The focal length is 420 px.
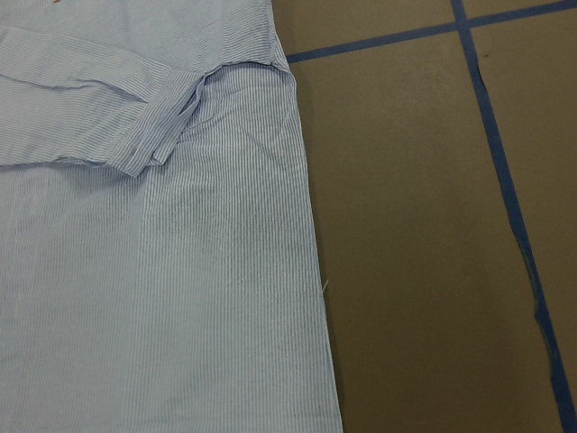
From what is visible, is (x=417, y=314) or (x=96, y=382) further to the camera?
(x=96, y=382)

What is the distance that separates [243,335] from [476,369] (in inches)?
6.47

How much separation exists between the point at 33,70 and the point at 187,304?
319mm

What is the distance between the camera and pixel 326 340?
11.90 inches

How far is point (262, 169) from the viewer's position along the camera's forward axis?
0.358m

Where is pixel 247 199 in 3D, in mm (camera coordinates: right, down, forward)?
(-35, -13, 350)

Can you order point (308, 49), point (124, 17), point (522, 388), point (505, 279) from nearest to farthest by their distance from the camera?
point (522, 388), point (505, 279), point (308, 49), point (124, 17)

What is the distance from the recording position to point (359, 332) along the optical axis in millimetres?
302

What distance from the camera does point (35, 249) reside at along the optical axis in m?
0.374

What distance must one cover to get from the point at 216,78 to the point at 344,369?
0.931 feet

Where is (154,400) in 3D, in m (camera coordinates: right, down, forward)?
(-0.101, 0.138, 0.311)

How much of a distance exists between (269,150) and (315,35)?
0.421 feet

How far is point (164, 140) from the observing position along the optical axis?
382 millimetres

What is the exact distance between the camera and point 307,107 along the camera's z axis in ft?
1.225

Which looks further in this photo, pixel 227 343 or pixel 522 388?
pixel 227 343

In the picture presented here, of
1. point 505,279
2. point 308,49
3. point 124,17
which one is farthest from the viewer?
point 124,17

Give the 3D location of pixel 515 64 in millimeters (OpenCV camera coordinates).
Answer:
(189, -126, 348)

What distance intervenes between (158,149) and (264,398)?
230 mm

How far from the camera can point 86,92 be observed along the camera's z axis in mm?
416

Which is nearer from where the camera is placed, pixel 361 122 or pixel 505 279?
pixel 505 279

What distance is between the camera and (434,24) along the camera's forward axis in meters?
0.376

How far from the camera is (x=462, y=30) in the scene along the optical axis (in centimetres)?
36.9

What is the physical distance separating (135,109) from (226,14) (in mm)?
133
